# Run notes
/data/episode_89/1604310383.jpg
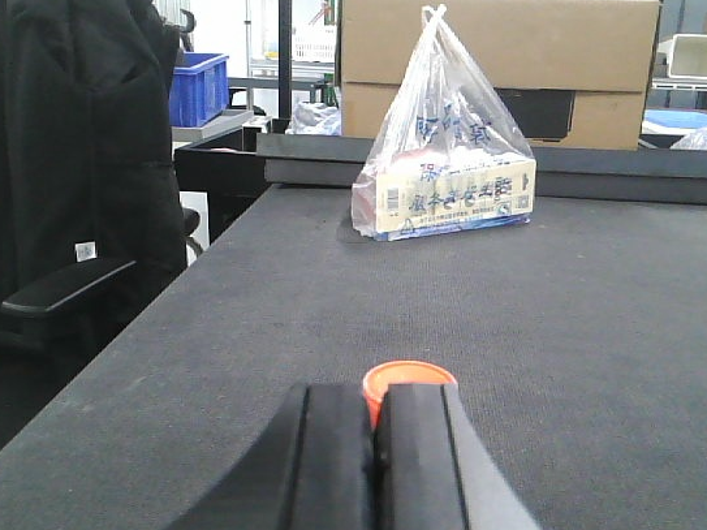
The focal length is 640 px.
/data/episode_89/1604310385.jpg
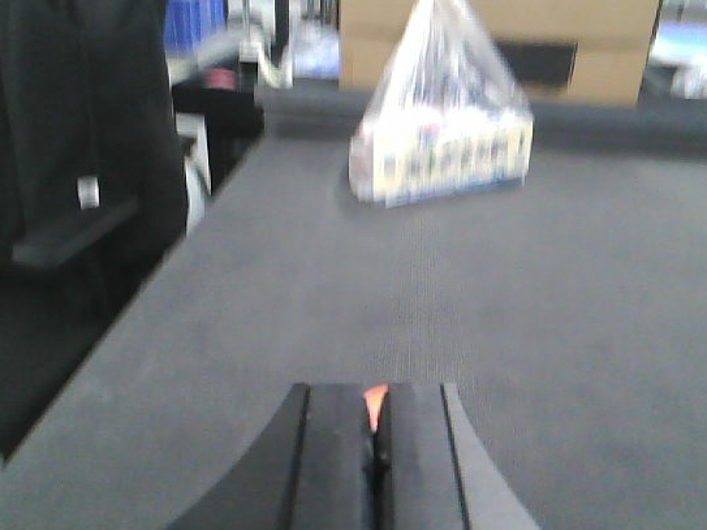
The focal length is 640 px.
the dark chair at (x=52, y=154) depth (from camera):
95.4cm
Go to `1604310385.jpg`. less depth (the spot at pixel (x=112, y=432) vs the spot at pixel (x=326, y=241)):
The spot at pixel (x=112, y=432)
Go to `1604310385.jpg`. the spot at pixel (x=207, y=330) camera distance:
51.2cm
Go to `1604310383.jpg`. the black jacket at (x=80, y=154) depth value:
95.9cm
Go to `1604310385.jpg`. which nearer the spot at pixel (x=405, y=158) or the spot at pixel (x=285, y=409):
The spot at pixel (x=285, y=409)
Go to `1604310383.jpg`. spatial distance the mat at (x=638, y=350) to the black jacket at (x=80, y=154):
81.2cm
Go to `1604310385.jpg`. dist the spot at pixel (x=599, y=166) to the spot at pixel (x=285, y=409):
86.8cm
